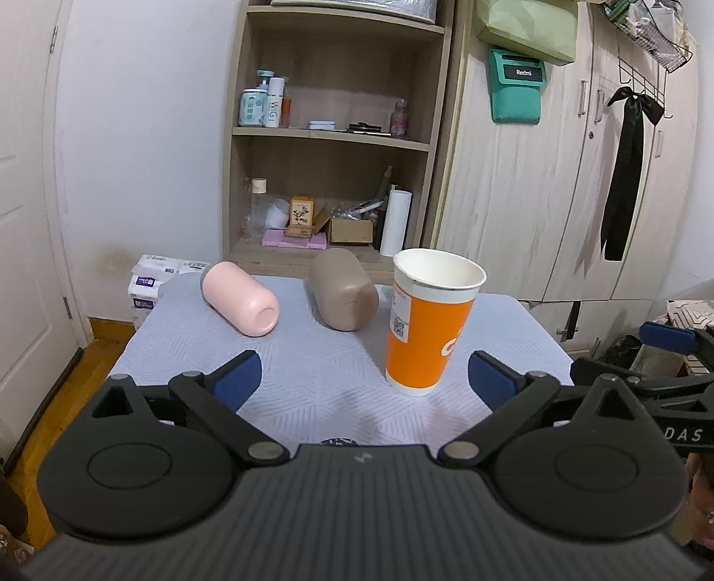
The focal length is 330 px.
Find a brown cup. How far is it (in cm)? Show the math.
Pixel: (343, 290)
Edges: (314, 302), (369, 277)
Span in pixels = √((369 − 314)² + (302 − 277)²) = 60 px
True span ≈ 7.3 cm
Depth = focal length × true span ÷ span in pixels = 330 × 7.3 ÷ 60 = 40.1 cm
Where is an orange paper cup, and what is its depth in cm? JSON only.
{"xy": [424, 322], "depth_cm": 28.3}
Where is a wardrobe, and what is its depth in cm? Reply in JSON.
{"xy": [558, 178], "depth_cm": 72.7}
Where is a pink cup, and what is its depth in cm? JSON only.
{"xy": [241, 297], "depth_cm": 35.8}
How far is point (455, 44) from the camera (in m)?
0.609
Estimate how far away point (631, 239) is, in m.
0.870
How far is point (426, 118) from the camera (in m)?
0.753
